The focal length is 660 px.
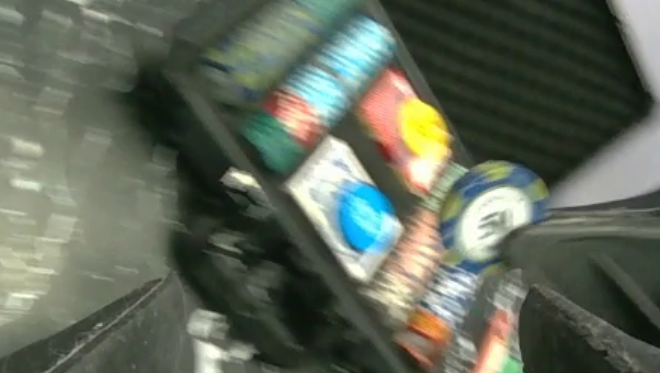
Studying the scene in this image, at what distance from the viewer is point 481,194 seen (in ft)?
1.876

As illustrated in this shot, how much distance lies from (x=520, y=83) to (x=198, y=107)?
352mm

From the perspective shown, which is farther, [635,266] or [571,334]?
[635,266]

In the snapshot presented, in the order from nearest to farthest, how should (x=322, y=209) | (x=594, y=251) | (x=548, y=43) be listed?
(x=594, y=251) < (x=322, y=209) < (x=548, y=43)

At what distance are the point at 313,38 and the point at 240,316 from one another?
8.49 inches

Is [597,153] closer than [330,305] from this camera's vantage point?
No

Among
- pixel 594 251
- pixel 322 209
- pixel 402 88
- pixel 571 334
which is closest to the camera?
pixel 571 334

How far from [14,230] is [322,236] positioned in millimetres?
199

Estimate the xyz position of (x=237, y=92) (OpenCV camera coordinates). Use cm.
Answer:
(-6.1, -6.2, 44.3)

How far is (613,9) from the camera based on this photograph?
62.6 centimetres

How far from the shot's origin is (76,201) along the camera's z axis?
1.350ft

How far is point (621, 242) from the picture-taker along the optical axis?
22.9cm

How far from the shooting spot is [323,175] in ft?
1.597

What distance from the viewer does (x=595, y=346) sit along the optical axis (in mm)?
102

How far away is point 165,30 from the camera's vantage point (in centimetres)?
48.5

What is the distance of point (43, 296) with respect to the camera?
0.386 m

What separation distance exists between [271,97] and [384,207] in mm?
125

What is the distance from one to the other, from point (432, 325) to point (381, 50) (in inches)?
9.23

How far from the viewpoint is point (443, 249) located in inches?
22.00

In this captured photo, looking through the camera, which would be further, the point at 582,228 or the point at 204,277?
the point at 204,277

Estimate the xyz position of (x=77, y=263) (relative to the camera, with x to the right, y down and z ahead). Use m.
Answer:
(-0.154, 0.048, 0.404)

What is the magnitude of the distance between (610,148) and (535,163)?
0.264ft

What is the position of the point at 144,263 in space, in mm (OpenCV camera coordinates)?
(-122, 51, 435)
